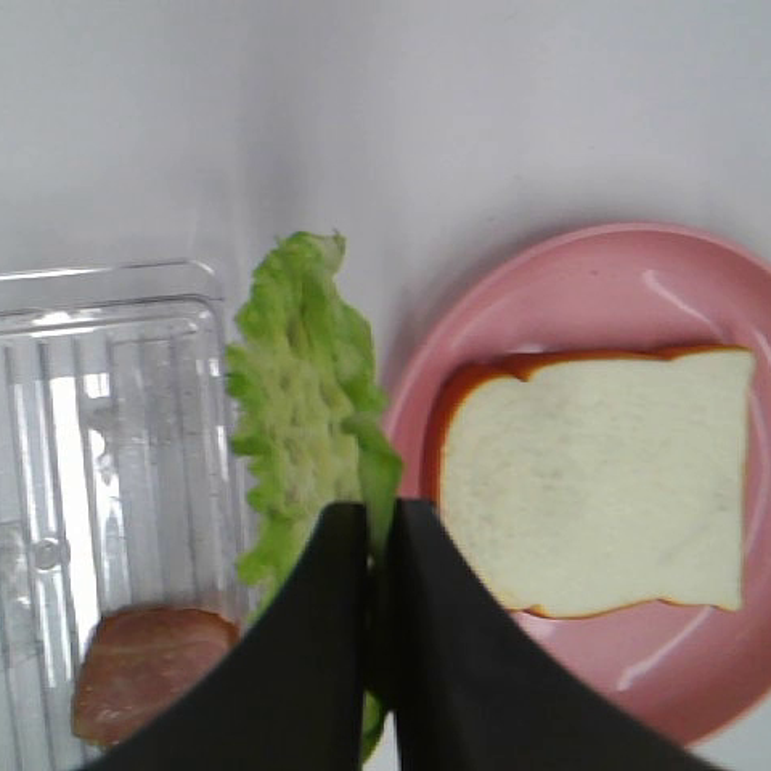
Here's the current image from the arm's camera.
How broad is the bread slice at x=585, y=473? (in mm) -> About 132 millimetres, judging by the image.
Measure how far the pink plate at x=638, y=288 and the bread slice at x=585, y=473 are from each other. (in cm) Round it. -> Estimated: 8 centimetres.
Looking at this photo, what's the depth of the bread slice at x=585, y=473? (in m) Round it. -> 0.30 metres from the camera.
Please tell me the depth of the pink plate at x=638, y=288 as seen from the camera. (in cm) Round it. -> It's 32 centimetres away.
